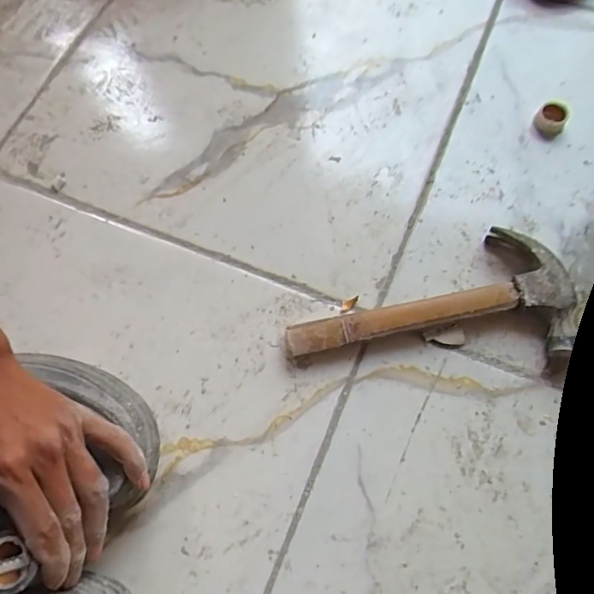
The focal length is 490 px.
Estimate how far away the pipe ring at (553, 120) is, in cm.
44.5
